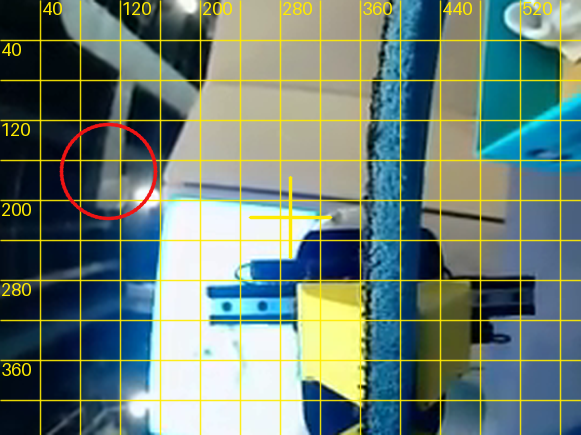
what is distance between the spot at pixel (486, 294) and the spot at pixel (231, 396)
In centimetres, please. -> 183 cm.
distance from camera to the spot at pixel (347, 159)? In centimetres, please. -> 205 cm.
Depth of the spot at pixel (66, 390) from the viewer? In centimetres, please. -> 508 cm.
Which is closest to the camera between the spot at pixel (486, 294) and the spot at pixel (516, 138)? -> The spot at pixel (486, 294).
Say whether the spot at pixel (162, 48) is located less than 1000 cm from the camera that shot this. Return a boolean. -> True
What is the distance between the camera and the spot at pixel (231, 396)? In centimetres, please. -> 181 cm.
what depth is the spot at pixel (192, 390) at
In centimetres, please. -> 182 cm.
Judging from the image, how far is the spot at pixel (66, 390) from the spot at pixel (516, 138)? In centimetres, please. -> 602 cm.
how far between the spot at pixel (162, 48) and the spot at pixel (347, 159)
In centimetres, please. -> 474 cm.
